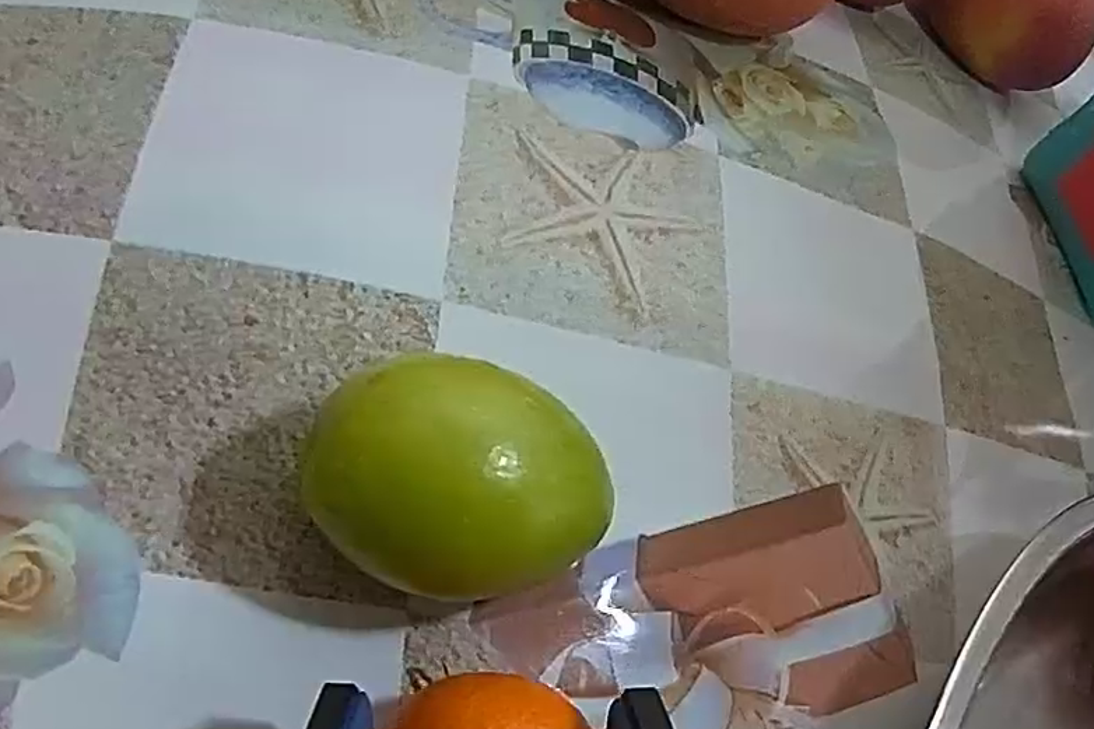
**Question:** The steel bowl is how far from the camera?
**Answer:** 18.5 cm

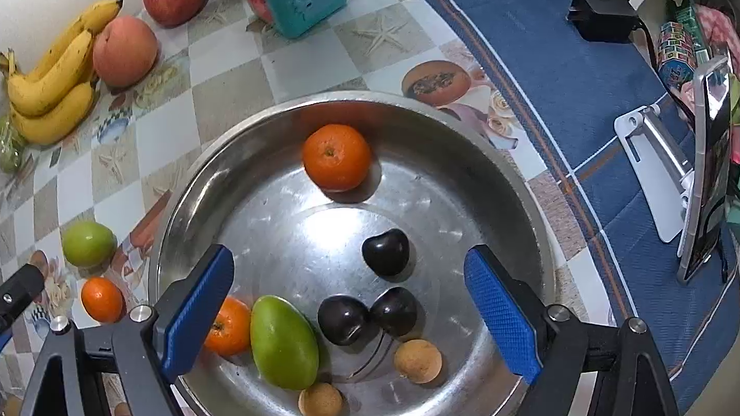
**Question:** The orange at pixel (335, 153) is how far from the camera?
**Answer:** 17.4 cm

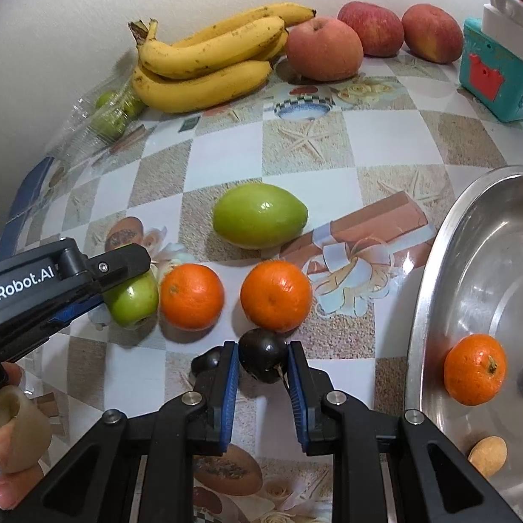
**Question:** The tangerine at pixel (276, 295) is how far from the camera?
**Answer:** 12.2 cm

